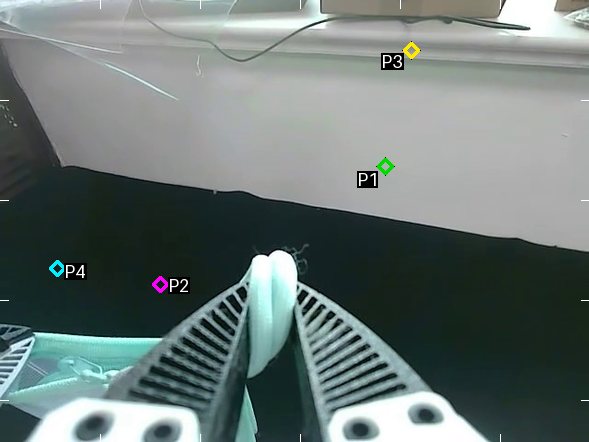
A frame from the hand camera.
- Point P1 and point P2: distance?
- 0.345 m
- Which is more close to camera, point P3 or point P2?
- point P3
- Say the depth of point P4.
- 0.635 m
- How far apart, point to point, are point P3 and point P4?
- 0.576 m
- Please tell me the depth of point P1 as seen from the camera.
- 0.545 m
